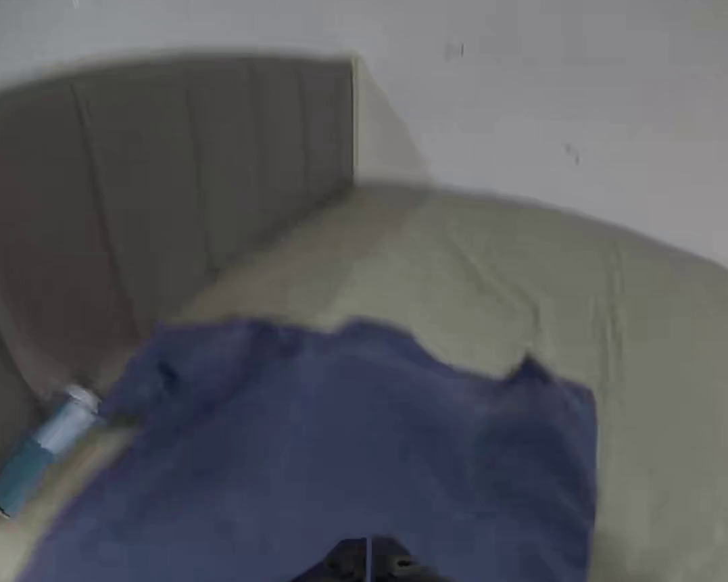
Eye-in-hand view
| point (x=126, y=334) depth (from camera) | 43 cm |
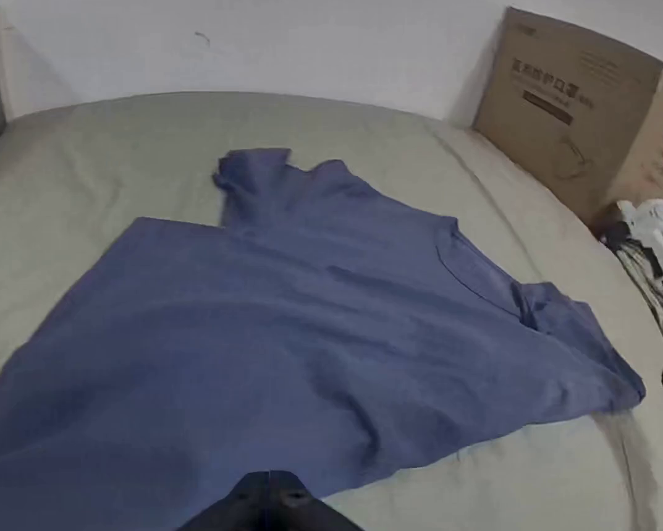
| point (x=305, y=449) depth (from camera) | 20 cm |
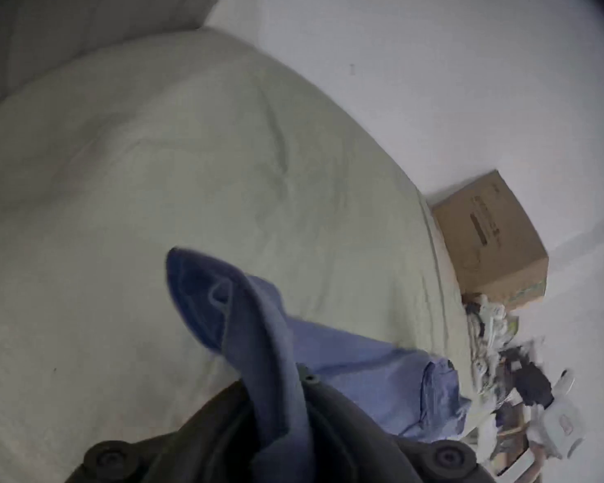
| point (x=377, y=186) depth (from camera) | 68 cm |
